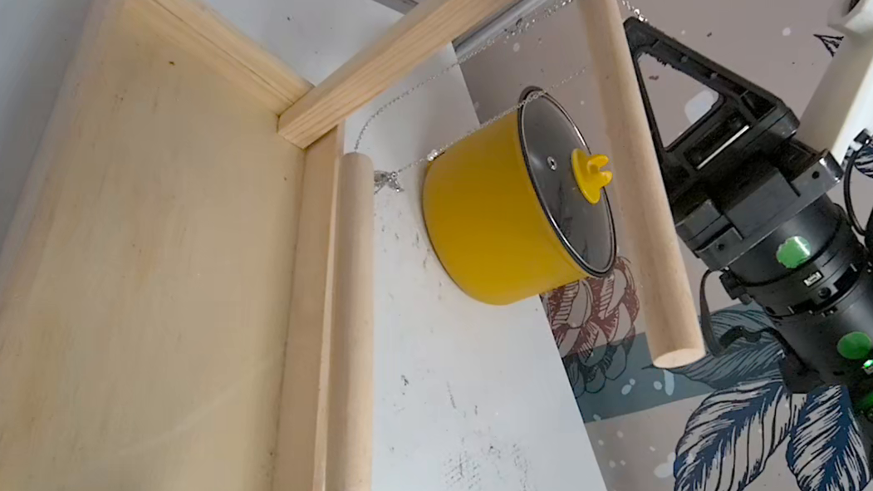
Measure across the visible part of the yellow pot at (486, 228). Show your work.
Real span ≈ 15.1 cm
Opposite edges: (469, 135), (575, 282)
Span in the image = √((575 − 469)² + (282 − 135)²) = 181 px
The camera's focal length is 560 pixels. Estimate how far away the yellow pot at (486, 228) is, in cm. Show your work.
Depth = focal length × real span / span in the image = 560 × 15.1 / 181 = 46.7 cm
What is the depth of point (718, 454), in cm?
64.8
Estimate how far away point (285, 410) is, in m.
0.330
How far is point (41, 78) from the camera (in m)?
0.280
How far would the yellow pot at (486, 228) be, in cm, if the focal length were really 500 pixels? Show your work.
Depth = focal length × real span / span in the image = 500 × 15.1 / 181 = 41.7 cm
